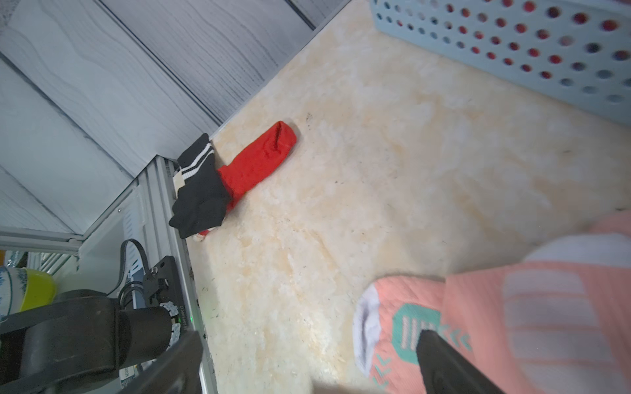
Work out how far the salmon-pink sock at 511,307 is from the camera's viewpoint.
(A) 0.137 metres
(B) 0.078 metres
(C) 0.044 metres
A

The salmon-pink sock at 511,307 sideways from the fingers: how far?
(A) 0.124 metres to the left
(B) 0.124 metres to the right
B

